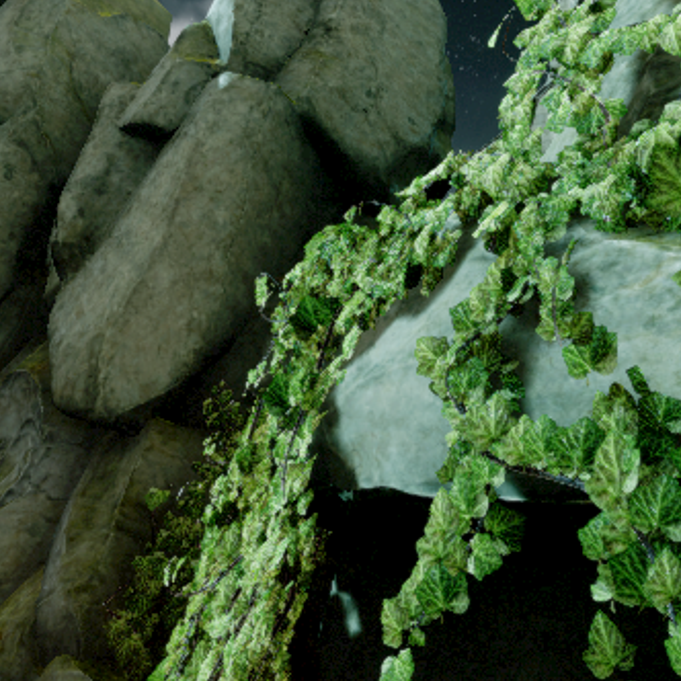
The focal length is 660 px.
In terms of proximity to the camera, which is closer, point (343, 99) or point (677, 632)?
point (677, 632)

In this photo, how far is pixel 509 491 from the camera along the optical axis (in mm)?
2327

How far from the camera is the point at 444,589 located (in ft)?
7.15

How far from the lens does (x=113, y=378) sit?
7.82 m

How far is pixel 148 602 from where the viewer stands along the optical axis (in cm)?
654

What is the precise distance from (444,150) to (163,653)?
8.68 m

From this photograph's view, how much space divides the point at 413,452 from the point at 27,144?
9109 mm

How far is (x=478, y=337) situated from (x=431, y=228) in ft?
2.25

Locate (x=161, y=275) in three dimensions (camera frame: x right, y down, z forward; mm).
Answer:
(-2218, -838, 7974)

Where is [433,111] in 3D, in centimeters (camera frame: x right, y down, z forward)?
(160, -397, 1083)

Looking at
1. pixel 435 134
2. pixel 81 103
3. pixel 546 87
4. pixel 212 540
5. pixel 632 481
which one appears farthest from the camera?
pixel 546 87

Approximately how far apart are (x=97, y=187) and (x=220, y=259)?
2.44m

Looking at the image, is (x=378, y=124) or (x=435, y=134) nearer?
(x=378, y=124)

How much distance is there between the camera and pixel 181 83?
8875 mm

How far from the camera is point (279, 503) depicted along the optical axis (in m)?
3.60

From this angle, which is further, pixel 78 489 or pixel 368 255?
pixel 78 489

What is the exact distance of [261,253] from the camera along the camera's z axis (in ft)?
28.3

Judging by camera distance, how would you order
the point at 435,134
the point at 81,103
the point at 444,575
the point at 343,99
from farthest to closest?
1. the point at 435,134
2. the point at 81,103
3. the point at 343,99
4. the point at 444,575

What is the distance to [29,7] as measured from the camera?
33.3ft

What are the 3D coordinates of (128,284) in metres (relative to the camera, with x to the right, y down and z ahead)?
(-2.62, -0.74, 7.98)

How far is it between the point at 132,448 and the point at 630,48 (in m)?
6.96

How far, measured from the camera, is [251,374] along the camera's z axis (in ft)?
15.4

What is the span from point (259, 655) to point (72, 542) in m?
4.52
